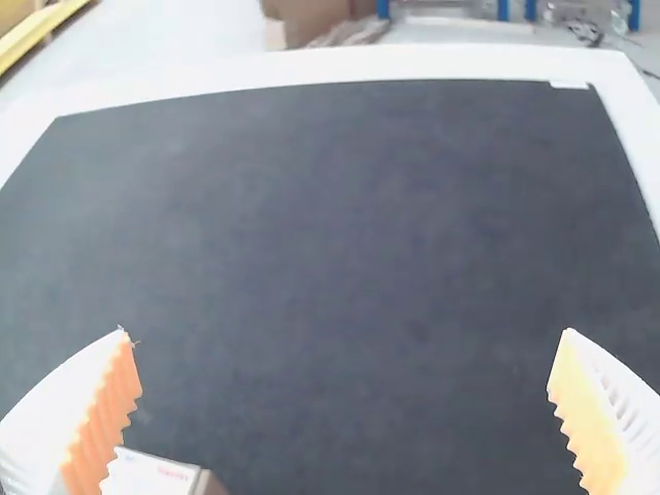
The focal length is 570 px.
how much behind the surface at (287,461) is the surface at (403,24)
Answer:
The surface at (403,24) sits 270.8 cm further back.
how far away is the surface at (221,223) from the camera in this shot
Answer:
I'd say 67.2 cm.
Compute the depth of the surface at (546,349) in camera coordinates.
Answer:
Approximately 48.6 cm.
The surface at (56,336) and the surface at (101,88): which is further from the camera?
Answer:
The surface at (101,88), by depth.
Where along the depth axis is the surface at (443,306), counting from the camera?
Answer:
Maybe 54.0 cm.
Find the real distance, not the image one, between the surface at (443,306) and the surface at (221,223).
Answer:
The distance is about 29.0 cm.
